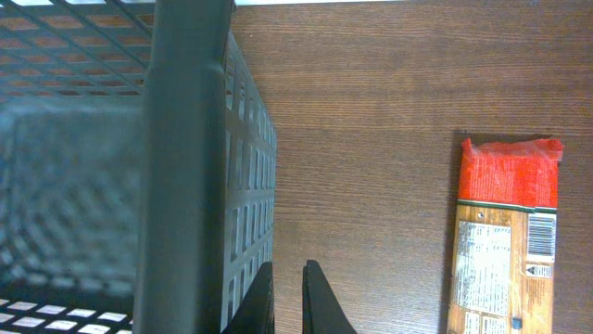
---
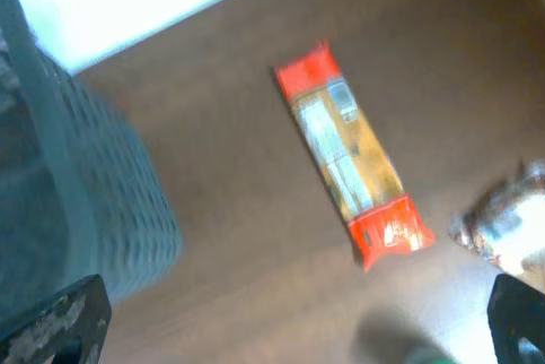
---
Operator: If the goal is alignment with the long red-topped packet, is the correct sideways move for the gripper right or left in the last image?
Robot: right
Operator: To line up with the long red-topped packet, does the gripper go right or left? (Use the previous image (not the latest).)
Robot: right
